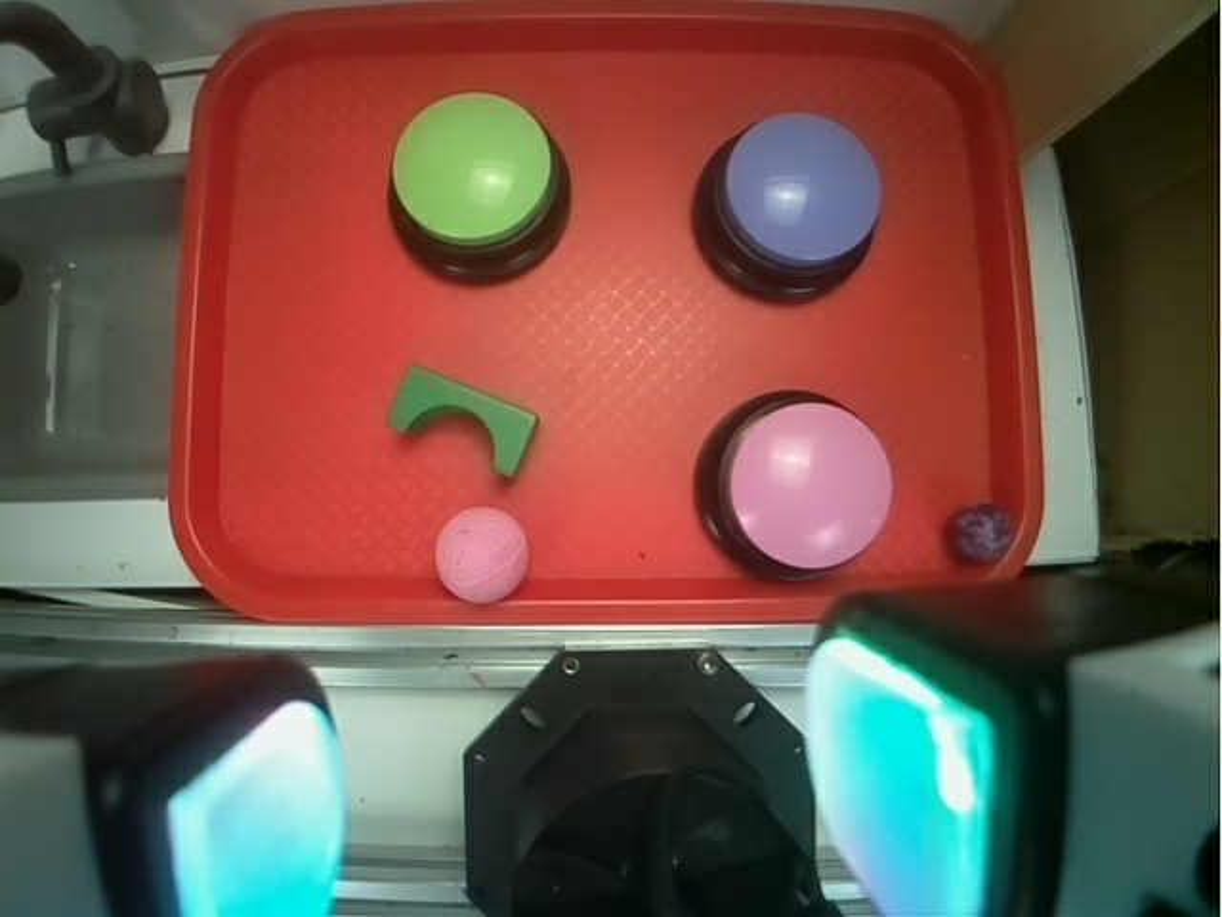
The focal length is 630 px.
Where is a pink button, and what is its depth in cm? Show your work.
Pixel: (808, 467)
Edge pixels: (810, 404), (810, 568)
Size in pixels = 568 - 404 = 164 px
Physical size ~ 6.8 cm
Distance = focal length * physical size / size in pixels = 630 * 6.8 / 164 = 26.1 cm
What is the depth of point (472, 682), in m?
0.278
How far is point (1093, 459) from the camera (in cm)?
29.2
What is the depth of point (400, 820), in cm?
27.3
